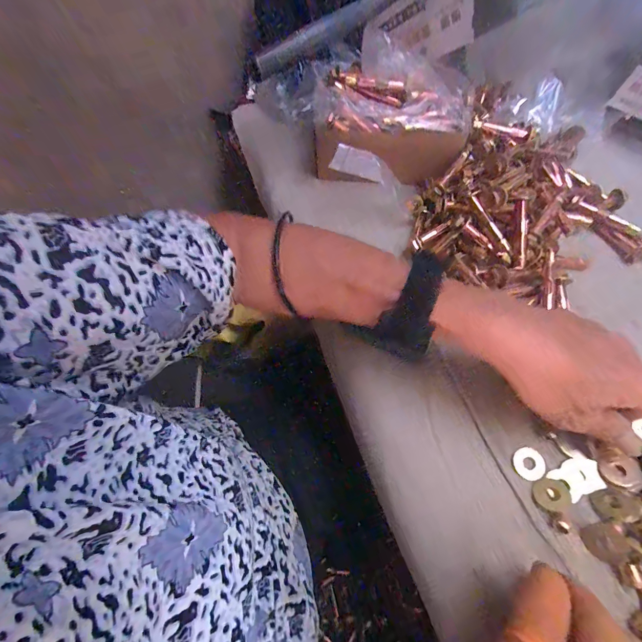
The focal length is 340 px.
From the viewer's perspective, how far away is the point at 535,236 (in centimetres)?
29.9

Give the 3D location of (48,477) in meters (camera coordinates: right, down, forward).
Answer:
(-0.125, 0.072, 0.156)

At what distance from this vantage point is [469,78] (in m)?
0.35

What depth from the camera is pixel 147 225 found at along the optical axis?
0.19 metres

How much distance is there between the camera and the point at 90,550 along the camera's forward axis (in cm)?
15.7

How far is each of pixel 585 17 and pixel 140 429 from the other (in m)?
0.59

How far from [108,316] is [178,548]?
136 mm

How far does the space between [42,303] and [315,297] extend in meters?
0.14

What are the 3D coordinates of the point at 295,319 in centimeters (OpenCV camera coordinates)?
(-1.8, -0.1, 24.1)

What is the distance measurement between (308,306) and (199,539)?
158mm

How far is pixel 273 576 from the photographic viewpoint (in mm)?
263

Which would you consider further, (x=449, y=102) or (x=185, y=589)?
(x=449, y=102)

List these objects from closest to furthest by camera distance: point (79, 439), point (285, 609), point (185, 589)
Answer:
point (79, 439), point (185, 589), point (285, 609)

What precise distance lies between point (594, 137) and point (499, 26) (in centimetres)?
18.6

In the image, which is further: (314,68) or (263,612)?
(314,68)

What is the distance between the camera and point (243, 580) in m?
0.22

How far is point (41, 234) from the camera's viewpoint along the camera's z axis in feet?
0.48

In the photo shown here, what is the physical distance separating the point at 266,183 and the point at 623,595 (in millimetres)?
523

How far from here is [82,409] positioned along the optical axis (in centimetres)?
16.5

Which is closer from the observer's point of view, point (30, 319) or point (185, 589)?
point (30, 319)

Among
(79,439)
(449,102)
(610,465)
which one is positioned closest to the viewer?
(79,439)

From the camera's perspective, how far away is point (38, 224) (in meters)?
0.15

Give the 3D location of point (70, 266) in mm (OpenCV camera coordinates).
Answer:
(-111, -24, 150)
